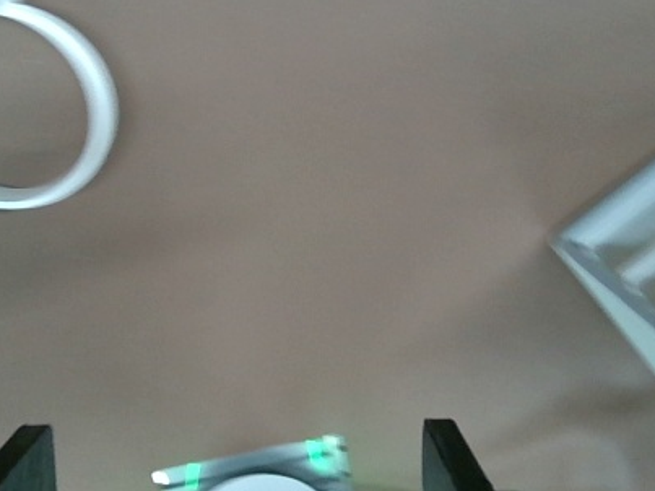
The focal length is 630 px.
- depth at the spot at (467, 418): 68.3 cm
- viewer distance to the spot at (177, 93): 48.3 cm
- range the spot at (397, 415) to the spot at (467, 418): 7.6 cm
